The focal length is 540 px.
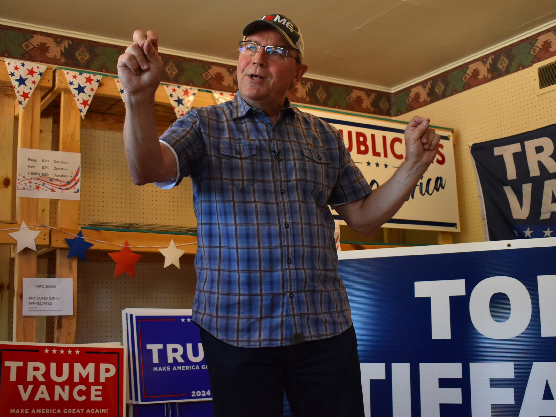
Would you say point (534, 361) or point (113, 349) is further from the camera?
point (113, 349)

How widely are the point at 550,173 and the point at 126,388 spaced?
313 cm

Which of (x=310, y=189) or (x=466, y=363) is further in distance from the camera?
(x=466, y=363)

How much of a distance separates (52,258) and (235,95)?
9.49 ft

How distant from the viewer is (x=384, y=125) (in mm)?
4290

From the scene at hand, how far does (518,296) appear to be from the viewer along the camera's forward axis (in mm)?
2079

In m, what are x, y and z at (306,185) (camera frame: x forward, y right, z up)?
(1.22, 0.06, 0.05)

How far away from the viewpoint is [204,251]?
3.76ft

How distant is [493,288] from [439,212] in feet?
7.66

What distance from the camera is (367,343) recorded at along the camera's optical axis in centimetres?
229

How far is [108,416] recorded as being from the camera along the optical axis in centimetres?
300

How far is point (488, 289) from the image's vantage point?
213cm

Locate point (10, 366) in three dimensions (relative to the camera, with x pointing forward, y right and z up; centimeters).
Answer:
(284, -138, -81)

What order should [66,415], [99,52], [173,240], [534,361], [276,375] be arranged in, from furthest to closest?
[99,52]
[173,240]
[66,415]
[534,361]
[276,375]

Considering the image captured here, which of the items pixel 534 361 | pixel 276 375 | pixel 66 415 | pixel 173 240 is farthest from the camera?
pixel 173 240

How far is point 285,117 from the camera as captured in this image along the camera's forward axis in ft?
4.33

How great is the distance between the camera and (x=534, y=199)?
3869 millimetres

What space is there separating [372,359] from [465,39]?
10.1ft

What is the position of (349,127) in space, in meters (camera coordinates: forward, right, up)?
(4.13, 0.55, 0.62)

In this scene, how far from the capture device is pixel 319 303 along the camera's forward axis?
3.80ft

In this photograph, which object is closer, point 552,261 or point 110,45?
point 552,261

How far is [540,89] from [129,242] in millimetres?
3217

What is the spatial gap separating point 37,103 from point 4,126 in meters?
0.52
